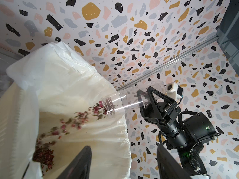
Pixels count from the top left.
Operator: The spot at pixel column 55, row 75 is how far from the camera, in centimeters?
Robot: The depth is 21.4 cm.
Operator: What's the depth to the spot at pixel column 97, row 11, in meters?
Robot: Approximately 0.385 m.
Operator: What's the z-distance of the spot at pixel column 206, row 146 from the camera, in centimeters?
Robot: Roughly 62.1 cm.
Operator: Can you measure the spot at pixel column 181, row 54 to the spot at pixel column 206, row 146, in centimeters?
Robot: Close to 64.1 cm.
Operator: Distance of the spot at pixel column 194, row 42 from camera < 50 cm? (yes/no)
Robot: no
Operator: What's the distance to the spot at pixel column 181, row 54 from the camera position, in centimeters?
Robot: The camera is 78.5 cm from the spot at pixel column 181, row 54.
